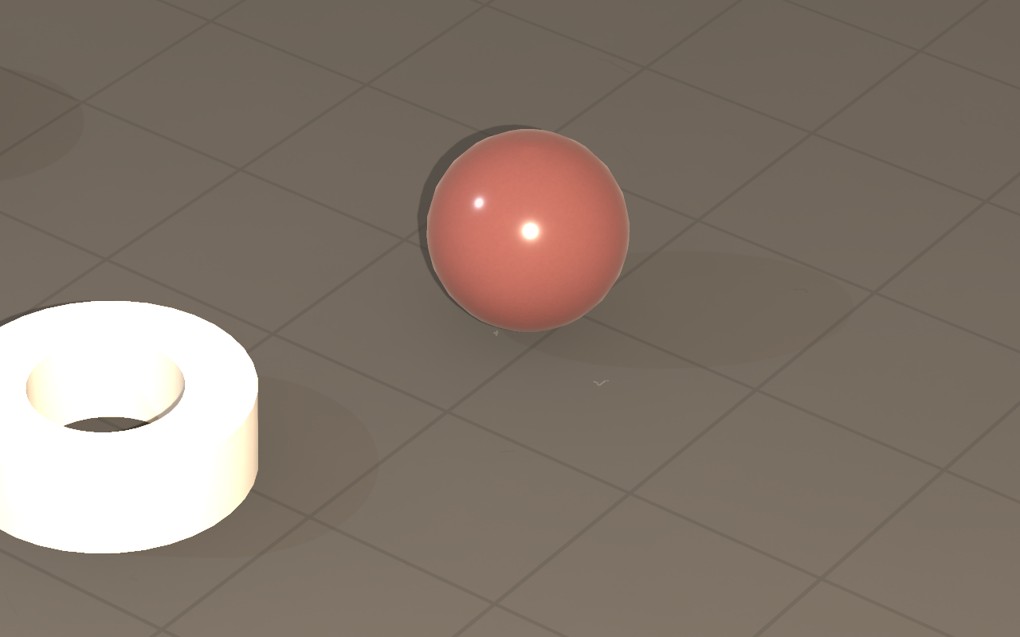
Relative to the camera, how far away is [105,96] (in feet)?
3.48

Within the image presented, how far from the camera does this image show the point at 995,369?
978 millimetres

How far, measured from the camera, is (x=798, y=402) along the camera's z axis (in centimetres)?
96.7

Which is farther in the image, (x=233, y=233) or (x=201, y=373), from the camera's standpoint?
(x=233, y=233)

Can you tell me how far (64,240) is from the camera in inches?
39.80

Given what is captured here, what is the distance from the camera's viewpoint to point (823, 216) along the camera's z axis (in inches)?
40.39

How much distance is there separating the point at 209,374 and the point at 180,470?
0.101 feet

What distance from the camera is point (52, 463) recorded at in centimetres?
91.1

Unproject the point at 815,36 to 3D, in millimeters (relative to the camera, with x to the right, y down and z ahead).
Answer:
(72, -66, 1090)

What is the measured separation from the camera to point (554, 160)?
0.96 m

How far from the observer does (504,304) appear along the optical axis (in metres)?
0.97

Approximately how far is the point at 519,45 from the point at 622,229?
0.12 metres

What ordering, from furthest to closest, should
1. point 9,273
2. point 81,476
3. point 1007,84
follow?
point 1007,84, point 9,273, point 81,476

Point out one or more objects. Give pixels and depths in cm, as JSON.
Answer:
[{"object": "ball", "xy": [527, 230], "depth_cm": 95.8}]

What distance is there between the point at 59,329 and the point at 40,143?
0.10 m

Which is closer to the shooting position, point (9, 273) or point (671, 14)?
point (9, 273)

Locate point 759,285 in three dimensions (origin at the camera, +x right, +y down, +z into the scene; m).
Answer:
(0.054, -0.007, 1.003)

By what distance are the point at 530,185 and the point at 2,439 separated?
0.407ft
